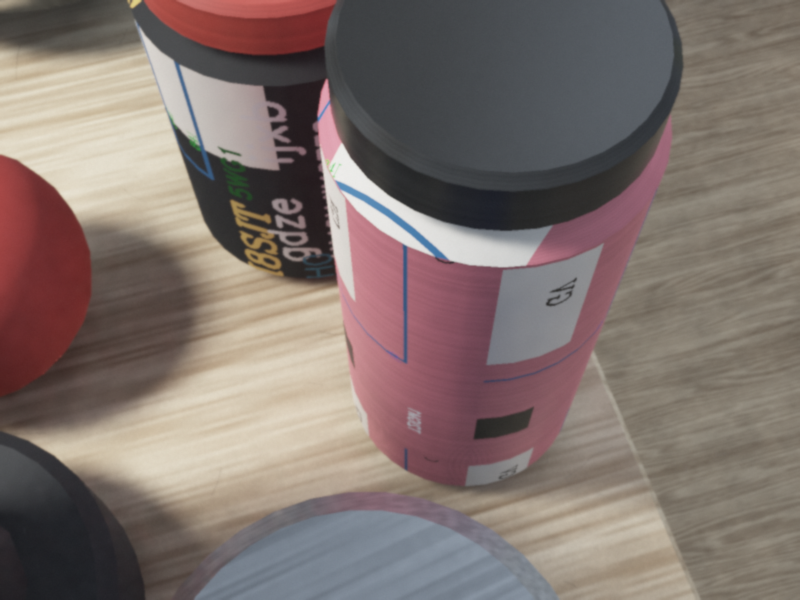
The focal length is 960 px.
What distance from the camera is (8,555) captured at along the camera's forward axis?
0.713 feet

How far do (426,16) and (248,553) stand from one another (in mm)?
89

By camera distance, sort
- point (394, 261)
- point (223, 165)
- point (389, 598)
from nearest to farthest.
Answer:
point (389, 598), point (394, 261), point (223, 165)

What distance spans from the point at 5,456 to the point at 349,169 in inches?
5.12

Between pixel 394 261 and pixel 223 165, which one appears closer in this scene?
pixel 394 261

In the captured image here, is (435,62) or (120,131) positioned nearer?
(435,62)

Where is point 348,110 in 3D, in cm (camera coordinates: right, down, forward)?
(-0.8, -2.9, 14.9)

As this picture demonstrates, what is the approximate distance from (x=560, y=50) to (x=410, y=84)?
2.5 centimetres

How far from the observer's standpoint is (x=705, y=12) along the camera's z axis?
54.31 inches

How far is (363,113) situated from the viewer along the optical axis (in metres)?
0.15

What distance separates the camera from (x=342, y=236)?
18.1 centimetres

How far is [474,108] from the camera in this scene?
0.15 meters

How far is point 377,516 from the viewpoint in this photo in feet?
0.46

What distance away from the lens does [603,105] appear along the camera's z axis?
0.15 meters

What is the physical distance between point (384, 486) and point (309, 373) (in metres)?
0.04

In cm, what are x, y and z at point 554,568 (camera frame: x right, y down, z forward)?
(4.1, 7.2, 25.8)

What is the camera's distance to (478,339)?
0.597 ft

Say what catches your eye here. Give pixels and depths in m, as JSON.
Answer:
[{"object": "jar", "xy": [486, 210], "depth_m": 0.148}]
